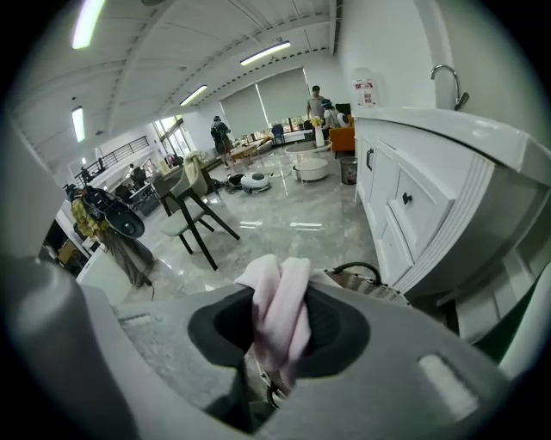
nearer to lens (the spot at pixel [176, 296] / the spot at pixel [243, 155]) ... spot at pixel [176, 296]
camera distance difference the spot at pixel [262, 223] vs the spot at pixel [371, 208] (cm) ... 59
distance from camera to the basket at pixel [366, 278] (cm) ... 30
estimated 3D distance, the basket at pixel [366, 278] to the spot at pixel [321, 221] (cm) ... 82
lens-to-spot at pixel [176, 174] distance (cm) ... 160
distance from camera to the spot at pixel [184, 194] (cm) ... 71
the spot at pixel [321, 221] observed depth (cm) ... 110
spatial distance the spot at pixel [371, 208] to the spot at pixel [243, 155] (cm) ... 306
